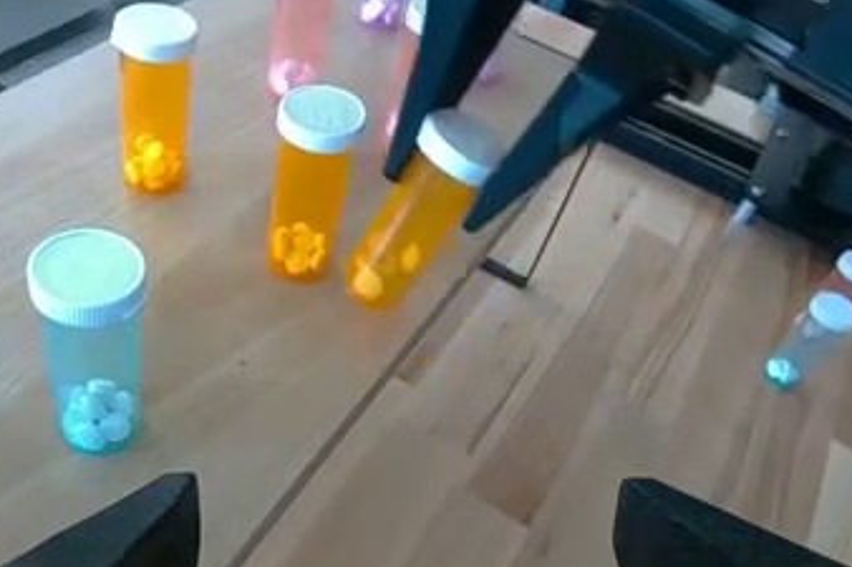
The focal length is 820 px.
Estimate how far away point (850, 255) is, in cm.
51.2
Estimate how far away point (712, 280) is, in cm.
57.3
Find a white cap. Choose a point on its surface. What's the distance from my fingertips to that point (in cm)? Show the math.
Where the fingertips would meet: pixel (426, 517), depth ≈ 11.0 cm
White cap: pixel (84, 265), depth ≈ 18.9 cm
Ahead = object depth - fingertip depth = 18.9 - 11.0 = 7.9 cm
Right of the fingertips ≈ -7.2 cm
Down from the fingertips ≈ -4.4 cm
Straight-line distance = sqrt(ahead^2 + right^2 + down^2) = sqrt(7.9^2 + (-7.2)^2 + (-4.4)^2) = 11.6 cm
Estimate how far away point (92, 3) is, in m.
2.321
